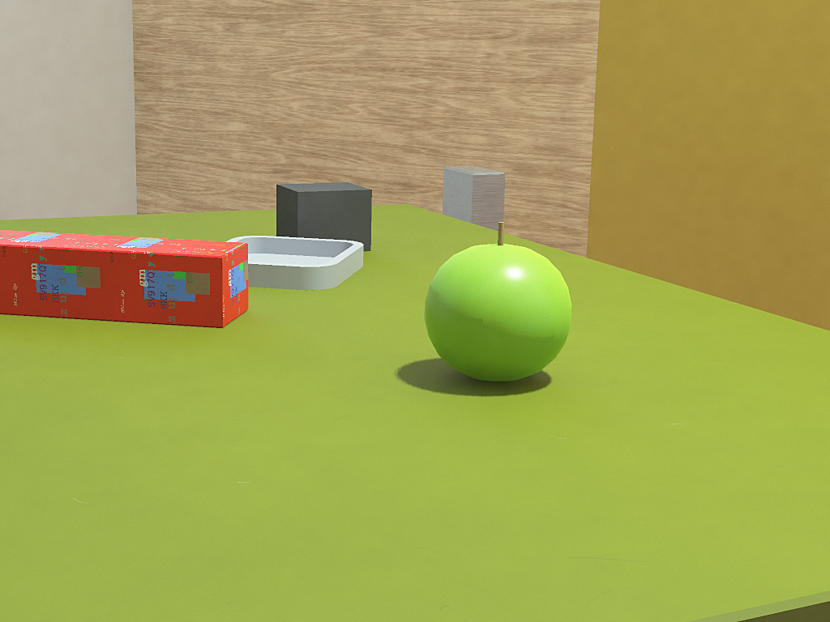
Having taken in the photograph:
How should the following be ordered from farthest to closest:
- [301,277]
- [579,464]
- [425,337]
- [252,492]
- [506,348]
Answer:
[301,277] > [425,337] > [506,348] > [579,464] > [252,492]

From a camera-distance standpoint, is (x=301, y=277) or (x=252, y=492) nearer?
(x=252, y=492)

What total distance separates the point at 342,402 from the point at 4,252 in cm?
23.9

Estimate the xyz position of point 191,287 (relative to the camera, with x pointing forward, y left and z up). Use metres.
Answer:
(0.652, 0.114, 0.012)

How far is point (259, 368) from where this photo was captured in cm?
57.8

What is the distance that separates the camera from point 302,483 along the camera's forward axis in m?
0.434

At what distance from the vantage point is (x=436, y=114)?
11.102 ft

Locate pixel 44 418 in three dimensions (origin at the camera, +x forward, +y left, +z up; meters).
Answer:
(0.499, 0.145, -0.042)

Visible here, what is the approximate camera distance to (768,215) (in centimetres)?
101.3

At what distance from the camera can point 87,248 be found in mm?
660

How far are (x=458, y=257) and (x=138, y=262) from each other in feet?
0.616

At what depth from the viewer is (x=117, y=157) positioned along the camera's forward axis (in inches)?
153.33

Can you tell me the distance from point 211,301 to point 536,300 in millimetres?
192

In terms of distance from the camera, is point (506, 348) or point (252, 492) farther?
point (506, 348)

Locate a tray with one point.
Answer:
(300, 256)

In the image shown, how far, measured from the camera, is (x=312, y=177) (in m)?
3.628

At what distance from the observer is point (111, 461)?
451mm

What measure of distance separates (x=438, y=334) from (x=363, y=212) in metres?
0.346
